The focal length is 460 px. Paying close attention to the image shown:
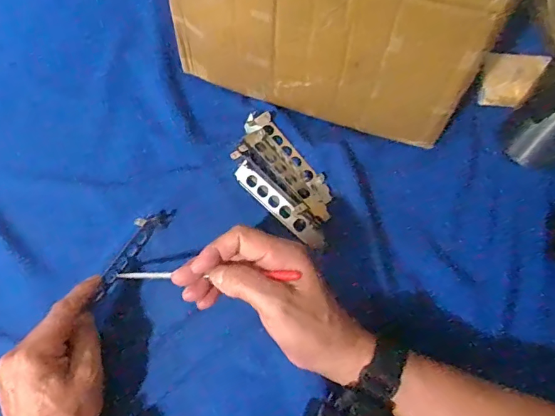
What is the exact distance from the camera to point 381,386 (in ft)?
1.092

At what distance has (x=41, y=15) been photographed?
22.13 inches

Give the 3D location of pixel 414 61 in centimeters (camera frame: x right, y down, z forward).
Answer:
(11.2, -12.0, 39.0)

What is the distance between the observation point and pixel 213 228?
1.454 feet

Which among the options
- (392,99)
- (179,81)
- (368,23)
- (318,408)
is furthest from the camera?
(179,81)

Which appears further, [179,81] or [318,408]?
[179,81]

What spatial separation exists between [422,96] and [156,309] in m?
0.309

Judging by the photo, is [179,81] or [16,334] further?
[179,81]

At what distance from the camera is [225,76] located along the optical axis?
0.488 m

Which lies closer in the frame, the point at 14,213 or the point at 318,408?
the point at 318,408

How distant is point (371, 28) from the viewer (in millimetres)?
373

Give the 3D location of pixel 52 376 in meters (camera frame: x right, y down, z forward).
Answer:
(-0.163, 0.122, 0.317)

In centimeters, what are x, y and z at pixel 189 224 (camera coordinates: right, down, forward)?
(-8.7, 1.7, 44.4)

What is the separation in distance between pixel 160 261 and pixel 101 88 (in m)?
0.229

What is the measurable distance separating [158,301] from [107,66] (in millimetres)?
294

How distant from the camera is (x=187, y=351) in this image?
39.3cm

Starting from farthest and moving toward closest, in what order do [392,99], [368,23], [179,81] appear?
[179,81]
[392,99]
[368,23]

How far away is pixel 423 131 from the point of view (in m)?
0.466

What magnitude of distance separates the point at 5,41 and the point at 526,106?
59.7 cm

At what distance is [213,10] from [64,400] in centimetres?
34.1

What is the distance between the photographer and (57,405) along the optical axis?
1.032 feet

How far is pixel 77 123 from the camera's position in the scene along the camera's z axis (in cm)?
49.9
